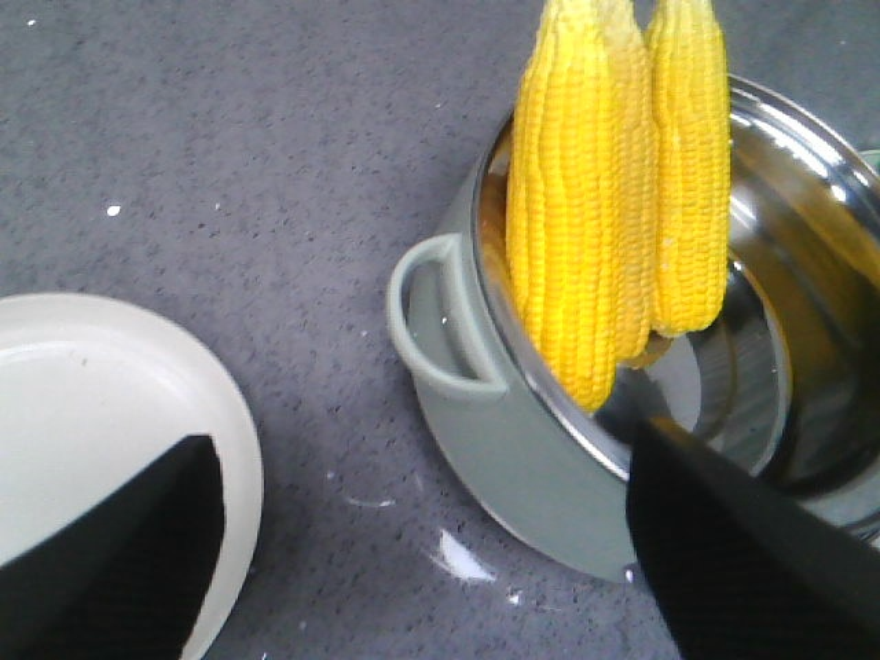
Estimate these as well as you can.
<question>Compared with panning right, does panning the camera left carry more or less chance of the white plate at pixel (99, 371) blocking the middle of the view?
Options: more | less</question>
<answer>more</answer>
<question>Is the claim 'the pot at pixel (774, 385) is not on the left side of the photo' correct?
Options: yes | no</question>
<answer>yes</answer>
